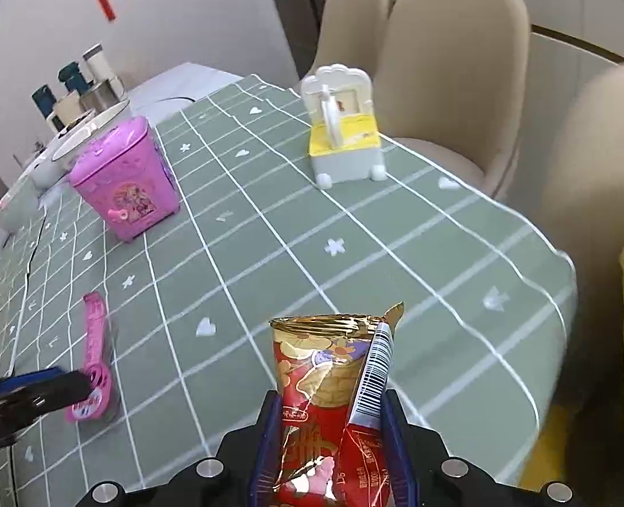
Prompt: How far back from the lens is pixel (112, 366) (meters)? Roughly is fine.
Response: About 0.22 m from the camera.

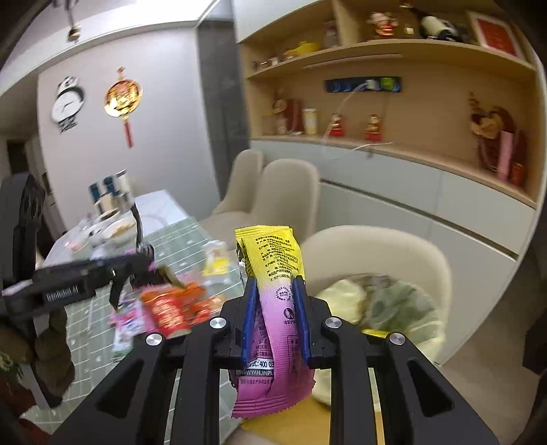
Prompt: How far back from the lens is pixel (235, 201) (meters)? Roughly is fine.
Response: About 1.52 m from the camera.

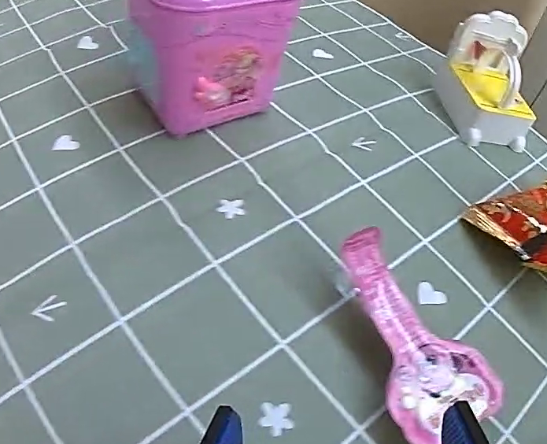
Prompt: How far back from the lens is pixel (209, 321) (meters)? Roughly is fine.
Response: About 0.20 m from the camera.

